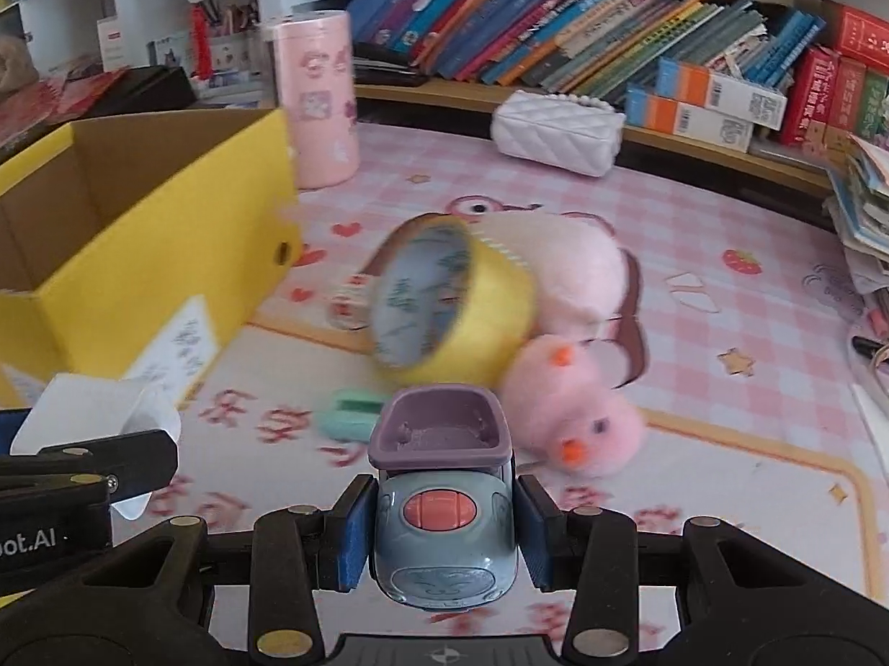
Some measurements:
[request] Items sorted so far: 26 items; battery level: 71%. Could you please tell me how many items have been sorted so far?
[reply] So far, 26 items have been sorted.
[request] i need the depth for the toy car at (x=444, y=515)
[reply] 11.3 cm
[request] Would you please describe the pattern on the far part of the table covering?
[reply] It has a pink and white checked pattern.
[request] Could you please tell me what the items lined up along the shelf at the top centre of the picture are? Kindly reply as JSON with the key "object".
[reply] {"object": "books"}
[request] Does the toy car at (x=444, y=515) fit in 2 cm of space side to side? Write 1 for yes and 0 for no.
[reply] 0
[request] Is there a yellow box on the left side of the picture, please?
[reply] Yes, there is.
